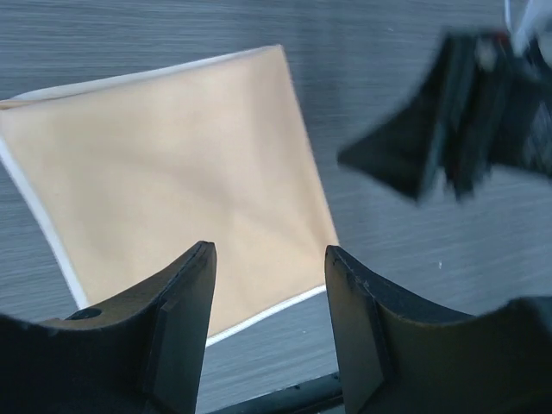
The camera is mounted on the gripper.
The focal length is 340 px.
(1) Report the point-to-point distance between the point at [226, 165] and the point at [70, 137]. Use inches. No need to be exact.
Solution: 5 inches or so.
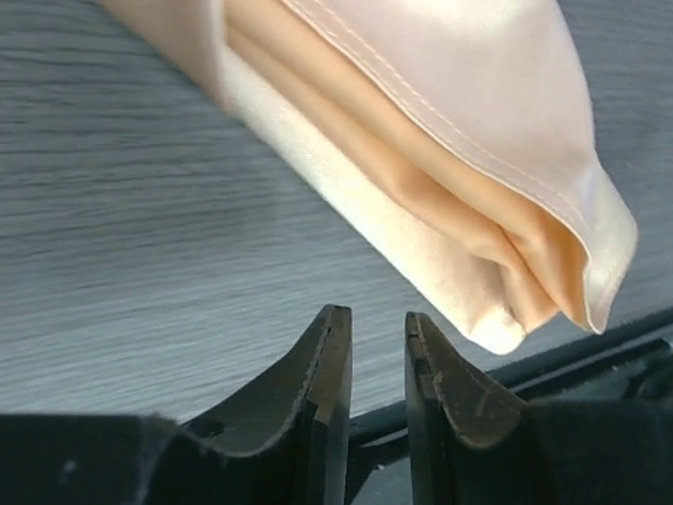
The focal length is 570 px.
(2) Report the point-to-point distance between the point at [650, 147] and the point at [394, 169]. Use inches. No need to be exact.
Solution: 7 inches or so.
